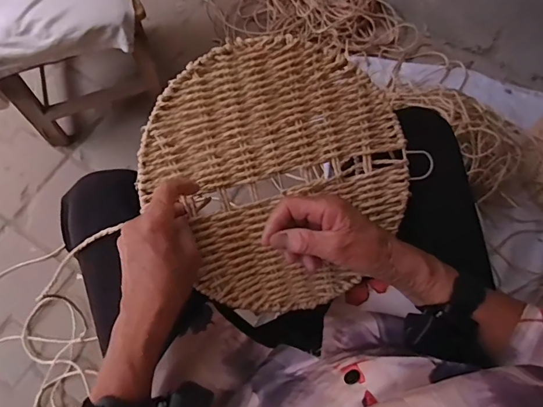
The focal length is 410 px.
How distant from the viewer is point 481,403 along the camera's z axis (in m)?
0.28

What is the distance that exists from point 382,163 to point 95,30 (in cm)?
63.1

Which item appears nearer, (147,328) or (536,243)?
(147,328)

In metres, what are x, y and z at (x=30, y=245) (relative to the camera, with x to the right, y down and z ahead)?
(-0.541, 0.095, 0.930)

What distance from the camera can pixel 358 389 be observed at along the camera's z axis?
11.88 inches

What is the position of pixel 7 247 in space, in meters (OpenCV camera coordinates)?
(-0.596, 0.100, 0.935)

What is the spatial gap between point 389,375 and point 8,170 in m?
1.04

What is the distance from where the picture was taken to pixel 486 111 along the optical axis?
1021 millimetres

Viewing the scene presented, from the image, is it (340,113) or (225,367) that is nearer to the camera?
(225,367)

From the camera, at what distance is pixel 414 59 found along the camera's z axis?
1230 millimetres

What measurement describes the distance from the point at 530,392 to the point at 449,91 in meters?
0.90

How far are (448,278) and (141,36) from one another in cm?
76.7

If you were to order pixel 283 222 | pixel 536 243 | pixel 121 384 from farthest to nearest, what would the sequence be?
1. pixel 536 243
2. pixel 283 222
3. pixel 121 384

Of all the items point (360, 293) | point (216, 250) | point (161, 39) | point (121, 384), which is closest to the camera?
point (121, 384)

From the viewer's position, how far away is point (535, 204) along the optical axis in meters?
1.02

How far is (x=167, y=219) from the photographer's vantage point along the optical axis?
0.37 m

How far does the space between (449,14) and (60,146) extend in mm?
1111

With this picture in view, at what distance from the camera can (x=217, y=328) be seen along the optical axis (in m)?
0.43

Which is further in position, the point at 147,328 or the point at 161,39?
the point at 161,39

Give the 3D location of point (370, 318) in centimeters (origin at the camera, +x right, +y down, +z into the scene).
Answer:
(10.1, 11.8, 42.4)

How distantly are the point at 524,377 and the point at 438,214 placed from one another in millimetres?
284

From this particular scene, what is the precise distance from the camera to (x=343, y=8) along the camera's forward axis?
1.21 m

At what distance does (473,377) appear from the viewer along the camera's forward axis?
29.8cm
